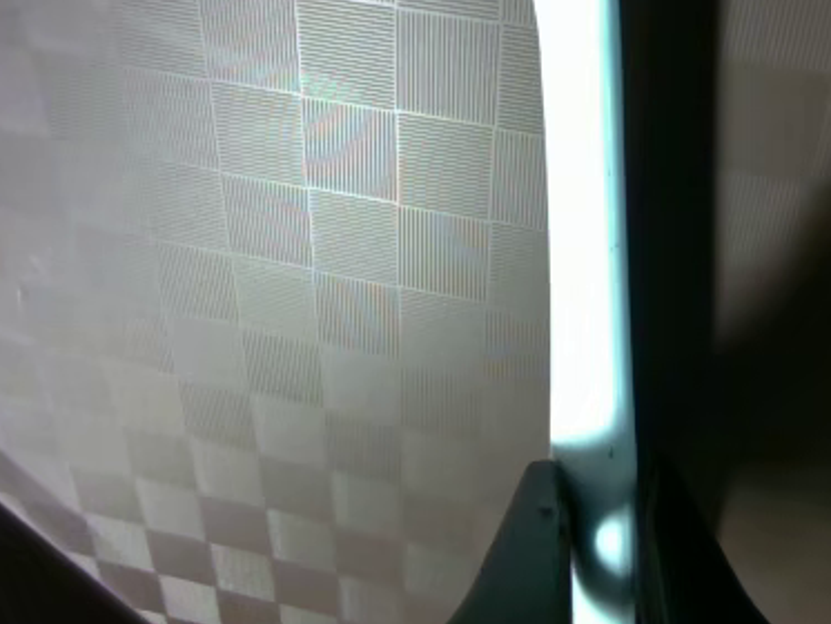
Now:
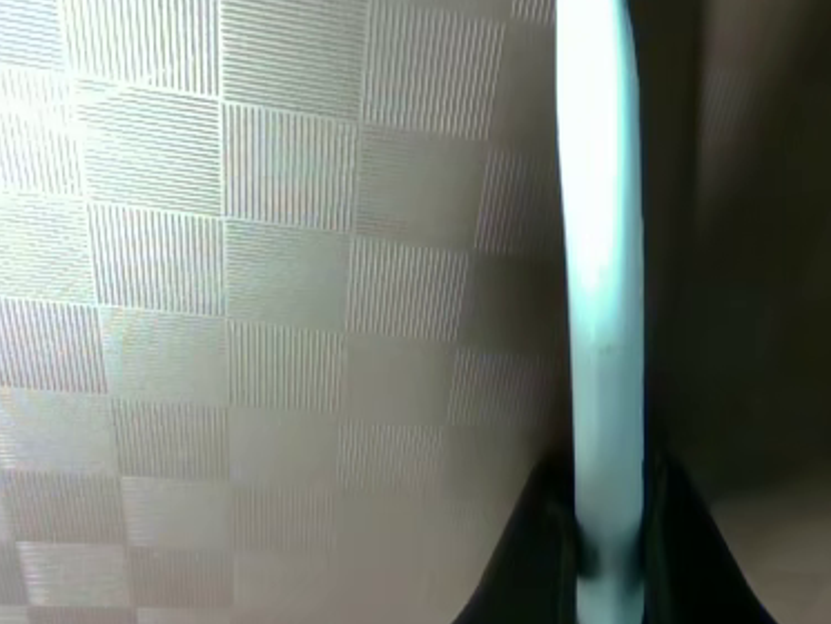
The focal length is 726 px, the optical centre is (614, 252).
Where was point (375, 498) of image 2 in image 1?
[348, 358]
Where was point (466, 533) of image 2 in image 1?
[429, 407]
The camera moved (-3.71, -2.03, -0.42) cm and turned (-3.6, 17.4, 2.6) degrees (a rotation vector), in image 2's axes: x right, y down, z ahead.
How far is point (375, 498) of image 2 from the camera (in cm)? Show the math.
Match in image 1: (348, 358)
Lens distortion: small
Corrected for the turn = (348, 358) rotated by (3.6, -17.4, -2.6) degrees = (66, 346)
Disparity in x = 66 - 375 = -309 px
Pixels from centre = 66 - 614 = -548 px
Depth = (focal length · move right - pixels from centre · move ahead) / disparity = (726 · (-3.71) - (-548) · (-0.42)) / (-309) = (-2693.46 - 230.16) / (-309) = -2923.62 / (-309) = 9.5 cm
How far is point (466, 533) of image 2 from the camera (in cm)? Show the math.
Match in image 1: (429, 407)
Lens distortion: small
Corrected for the turn = (429, 407) rotated by (3.6, -17.4, -2.6) degrees = (178, 392)
Disparity in x = 178 - 466 = -288 px
Pixels from centre = 178 - 614 = -436 px
Depth = (focal length · move right - pixels from centre · move ahead) / disparity = (726 · (-3.71) - (-436) · (-0.42)) / (-288) = (-2693.46 - 183.12) / (-288) = -2876.58 / (-288) = 10.0 cm
